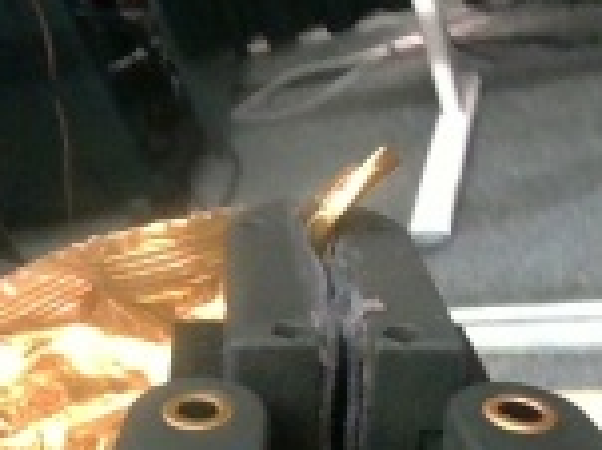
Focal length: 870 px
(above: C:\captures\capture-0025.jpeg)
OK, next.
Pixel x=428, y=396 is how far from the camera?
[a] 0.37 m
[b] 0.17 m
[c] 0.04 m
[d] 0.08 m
[d]
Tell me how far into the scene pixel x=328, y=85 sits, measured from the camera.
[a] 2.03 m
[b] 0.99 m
[a]
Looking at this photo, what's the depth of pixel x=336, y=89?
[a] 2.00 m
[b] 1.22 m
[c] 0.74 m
[a]
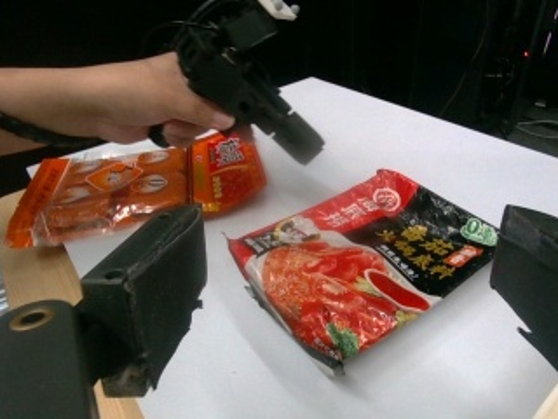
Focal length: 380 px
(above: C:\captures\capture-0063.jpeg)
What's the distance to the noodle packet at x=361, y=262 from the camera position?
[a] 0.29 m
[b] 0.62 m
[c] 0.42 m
[a]
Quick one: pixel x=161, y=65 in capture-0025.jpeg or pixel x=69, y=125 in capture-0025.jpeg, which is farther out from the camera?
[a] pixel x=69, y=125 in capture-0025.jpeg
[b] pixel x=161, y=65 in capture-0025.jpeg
[b]
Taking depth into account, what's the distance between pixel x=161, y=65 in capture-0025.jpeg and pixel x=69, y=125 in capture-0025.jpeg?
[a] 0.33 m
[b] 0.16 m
[a]
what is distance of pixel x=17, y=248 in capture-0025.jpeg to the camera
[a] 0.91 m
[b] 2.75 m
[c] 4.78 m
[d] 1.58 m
[d]
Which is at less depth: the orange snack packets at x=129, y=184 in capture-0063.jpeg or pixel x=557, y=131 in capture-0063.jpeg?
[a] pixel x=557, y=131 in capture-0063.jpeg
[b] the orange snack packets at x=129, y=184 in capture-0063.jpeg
[b]
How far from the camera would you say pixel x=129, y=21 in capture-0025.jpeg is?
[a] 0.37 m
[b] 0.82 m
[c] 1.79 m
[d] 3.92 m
[c]
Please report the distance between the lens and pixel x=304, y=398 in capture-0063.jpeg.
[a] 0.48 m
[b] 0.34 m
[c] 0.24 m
[c]
